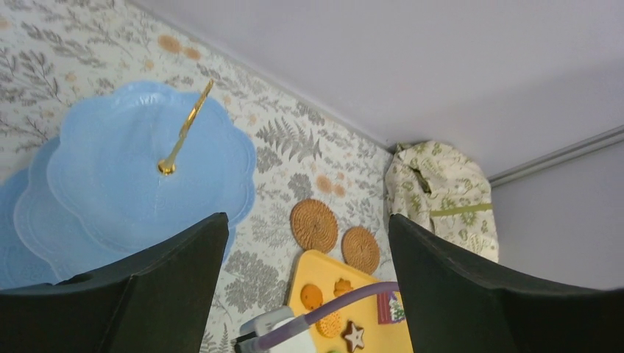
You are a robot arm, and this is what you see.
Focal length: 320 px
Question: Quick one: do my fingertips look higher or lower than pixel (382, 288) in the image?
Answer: higher

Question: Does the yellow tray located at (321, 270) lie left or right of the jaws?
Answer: right

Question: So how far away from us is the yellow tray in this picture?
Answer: 22.3 in

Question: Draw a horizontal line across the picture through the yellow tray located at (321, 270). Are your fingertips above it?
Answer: yes

